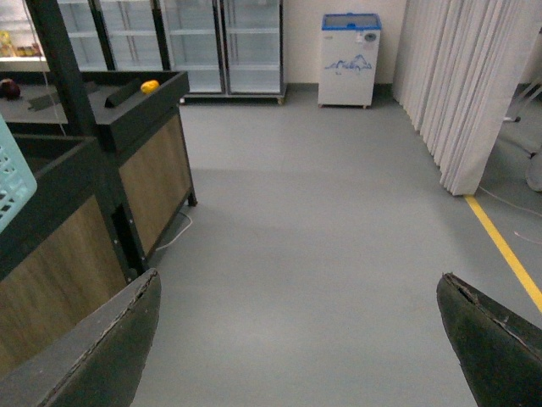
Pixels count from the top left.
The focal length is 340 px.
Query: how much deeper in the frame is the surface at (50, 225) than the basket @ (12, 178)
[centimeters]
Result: 25.8 centimeters.
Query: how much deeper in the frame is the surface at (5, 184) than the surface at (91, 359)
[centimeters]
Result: 45.2 centimeters.
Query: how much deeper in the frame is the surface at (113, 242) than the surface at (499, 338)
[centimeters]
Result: 97.9 centimeters.
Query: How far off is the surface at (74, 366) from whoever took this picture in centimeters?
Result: 6.3 centimeters.
